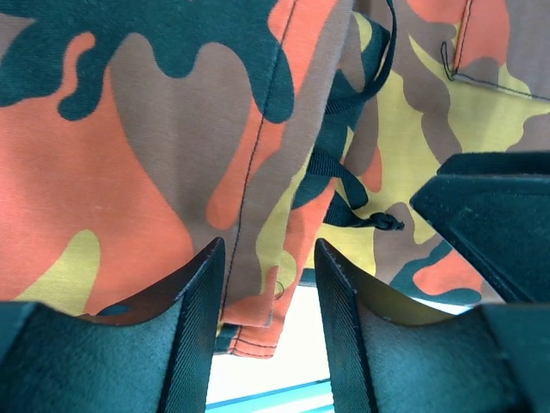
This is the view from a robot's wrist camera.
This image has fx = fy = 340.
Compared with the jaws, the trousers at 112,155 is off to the left.
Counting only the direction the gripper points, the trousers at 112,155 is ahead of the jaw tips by 1.8 cm.
